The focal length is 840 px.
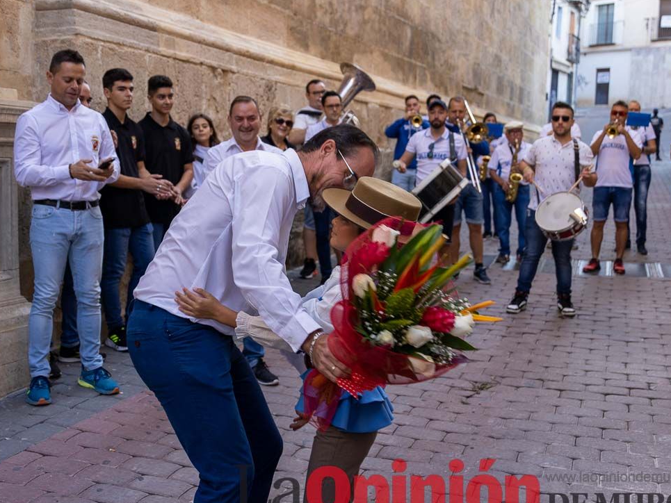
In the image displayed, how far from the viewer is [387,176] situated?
13529mm

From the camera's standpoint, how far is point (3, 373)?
514cm

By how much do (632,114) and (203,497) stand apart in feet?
34.0

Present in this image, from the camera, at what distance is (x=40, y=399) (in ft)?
16.4

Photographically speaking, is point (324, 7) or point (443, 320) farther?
point (324, 7)

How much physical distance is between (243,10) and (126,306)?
3.75 metres

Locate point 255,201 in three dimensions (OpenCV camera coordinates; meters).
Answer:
(-0.24, -0.15, 2.52)

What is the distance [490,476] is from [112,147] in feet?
10.9

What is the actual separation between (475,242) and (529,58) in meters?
16.0

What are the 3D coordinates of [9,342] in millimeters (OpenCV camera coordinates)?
(-2041, 568, 5168)

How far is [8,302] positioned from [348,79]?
5792mm

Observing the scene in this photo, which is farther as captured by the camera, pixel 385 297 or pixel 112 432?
pixel 112 432

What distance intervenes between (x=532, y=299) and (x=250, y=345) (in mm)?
4295

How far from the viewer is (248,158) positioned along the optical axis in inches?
104

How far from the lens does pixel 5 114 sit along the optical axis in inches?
203

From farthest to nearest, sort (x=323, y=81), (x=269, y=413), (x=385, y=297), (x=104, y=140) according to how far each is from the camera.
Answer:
(x=323, y=81) > (x=104, y=140) > (x=269, y=413) > (x=385, y=297)

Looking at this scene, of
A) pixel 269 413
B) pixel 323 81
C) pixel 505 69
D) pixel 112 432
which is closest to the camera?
pixel 269 413

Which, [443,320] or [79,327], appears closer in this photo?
[443,320]

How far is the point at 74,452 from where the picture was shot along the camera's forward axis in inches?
171

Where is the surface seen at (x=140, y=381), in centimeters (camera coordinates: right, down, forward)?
(-132, 88, 561)

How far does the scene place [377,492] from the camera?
3.94 m

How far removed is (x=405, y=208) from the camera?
2667mm

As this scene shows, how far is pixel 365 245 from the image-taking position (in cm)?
235
